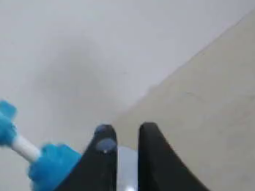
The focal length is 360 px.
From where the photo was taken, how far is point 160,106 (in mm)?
673

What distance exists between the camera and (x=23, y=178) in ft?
2.698

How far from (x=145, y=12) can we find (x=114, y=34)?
0.070 metres

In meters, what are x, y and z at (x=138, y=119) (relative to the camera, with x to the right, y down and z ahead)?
(0.021, 0.046, 0.708)

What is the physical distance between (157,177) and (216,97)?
1.593 ft

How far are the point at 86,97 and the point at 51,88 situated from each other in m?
0.069

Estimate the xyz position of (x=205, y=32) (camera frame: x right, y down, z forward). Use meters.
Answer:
(0.146, -0.117, 0.667)

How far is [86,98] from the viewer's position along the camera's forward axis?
2.359ft

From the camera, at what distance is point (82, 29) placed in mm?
644

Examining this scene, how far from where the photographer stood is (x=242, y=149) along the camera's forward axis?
1.440 feet

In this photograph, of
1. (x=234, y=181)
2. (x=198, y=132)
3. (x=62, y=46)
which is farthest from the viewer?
(x=62, y=46)

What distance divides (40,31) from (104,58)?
127mm

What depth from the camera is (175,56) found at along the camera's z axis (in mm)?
684

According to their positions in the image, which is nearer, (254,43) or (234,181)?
(234,181)

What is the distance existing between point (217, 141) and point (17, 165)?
1.590 ft

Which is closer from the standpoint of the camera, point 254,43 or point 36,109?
point 254,43

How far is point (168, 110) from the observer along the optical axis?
2.093 ft

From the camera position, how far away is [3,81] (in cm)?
69.3

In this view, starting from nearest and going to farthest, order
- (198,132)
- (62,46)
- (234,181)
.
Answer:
1. (234,181)
2. (198,132)
3. (62,46)

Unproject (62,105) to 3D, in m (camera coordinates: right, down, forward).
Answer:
(-0.129, 0.020, 0.727)

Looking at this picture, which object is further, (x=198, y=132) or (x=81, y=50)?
(x=81, y=50)

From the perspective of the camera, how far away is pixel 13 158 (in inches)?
31.26

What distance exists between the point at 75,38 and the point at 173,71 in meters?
0.199
